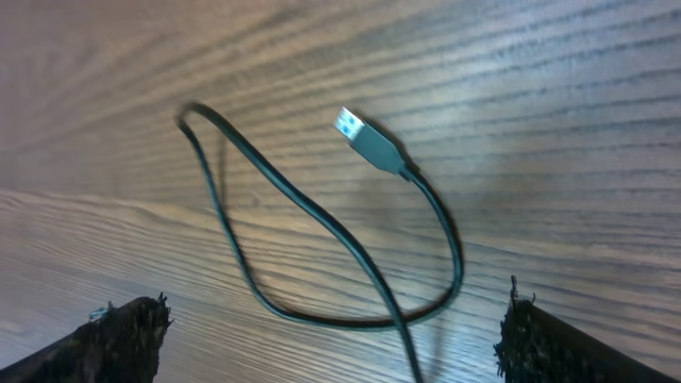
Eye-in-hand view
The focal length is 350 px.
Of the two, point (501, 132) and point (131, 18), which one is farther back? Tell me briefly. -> Point (131, 18) is the more distant one.
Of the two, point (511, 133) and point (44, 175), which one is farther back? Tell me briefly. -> Point (44, 175) is the more distant one.
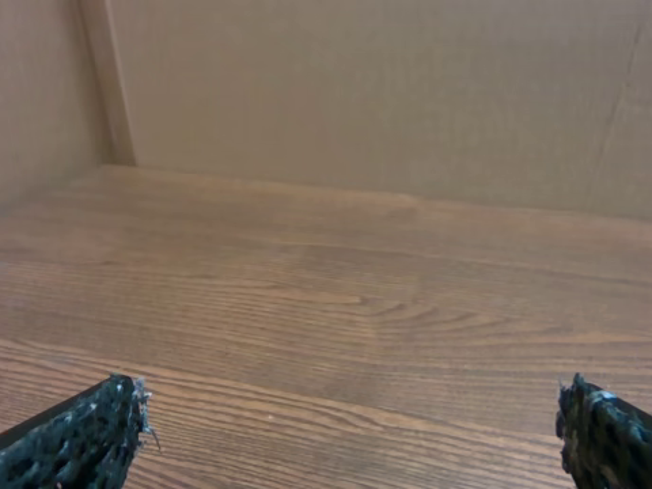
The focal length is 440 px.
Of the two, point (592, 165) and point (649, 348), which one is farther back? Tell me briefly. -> Point (592, 165) is the more distant one.
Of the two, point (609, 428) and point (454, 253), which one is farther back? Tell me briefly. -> Point (454, 253) is the more distant one.
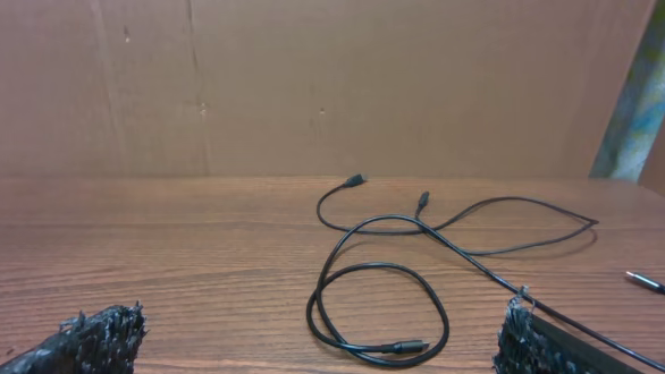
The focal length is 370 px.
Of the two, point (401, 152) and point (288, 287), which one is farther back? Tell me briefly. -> Point (401, 152) is the more distant one.
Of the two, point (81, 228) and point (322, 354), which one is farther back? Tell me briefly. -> Point (81, 228) is the more distant one.
